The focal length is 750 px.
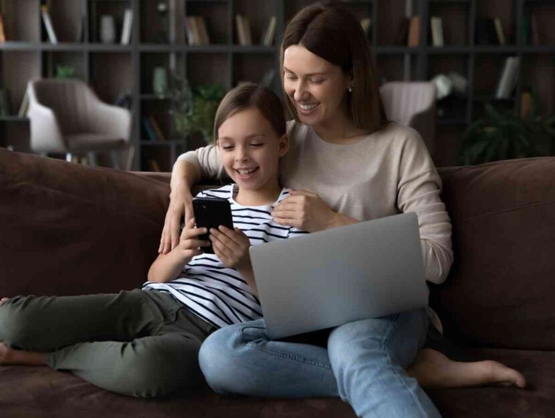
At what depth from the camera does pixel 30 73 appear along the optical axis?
21.4ft

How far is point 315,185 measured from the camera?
71.9 inches

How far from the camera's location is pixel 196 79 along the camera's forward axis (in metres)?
6.60

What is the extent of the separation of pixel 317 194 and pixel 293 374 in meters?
0.53

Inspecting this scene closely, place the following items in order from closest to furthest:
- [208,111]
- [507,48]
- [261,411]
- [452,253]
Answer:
1. [261,411]
2. [452,253]
3. [208,111]
4. [507,48]

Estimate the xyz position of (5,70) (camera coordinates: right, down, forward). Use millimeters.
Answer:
(-2348, -1196, 6480)

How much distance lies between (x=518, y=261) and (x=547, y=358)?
22cm

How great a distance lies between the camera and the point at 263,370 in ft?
4.62

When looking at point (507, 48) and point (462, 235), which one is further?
point (507, 48)

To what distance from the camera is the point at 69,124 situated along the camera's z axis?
6.02m

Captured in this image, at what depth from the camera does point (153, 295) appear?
5.40 feet

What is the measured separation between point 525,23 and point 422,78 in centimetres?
95

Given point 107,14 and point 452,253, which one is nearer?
point 452,253

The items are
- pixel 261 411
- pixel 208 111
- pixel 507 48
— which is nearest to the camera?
pixel 261 411

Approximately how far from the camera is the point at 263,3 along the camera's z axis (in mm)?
6543

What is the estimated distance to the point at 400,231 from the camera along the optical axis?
134cm

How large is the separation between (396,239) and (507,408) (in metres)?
0.37

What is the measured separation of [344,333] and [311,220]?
30 cm

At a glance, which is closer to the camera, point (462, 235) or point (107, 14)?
point (462, 235)

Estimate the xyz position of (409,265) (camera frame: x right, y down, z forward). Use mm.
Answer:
(242, 103, 1375)

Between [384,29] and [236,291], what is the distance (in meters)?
5.31

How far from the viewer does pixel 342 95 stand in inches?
71.4

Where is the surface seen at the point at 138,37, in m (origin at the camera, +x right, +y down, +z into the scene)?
(-1.16, -1.43, 6.23)
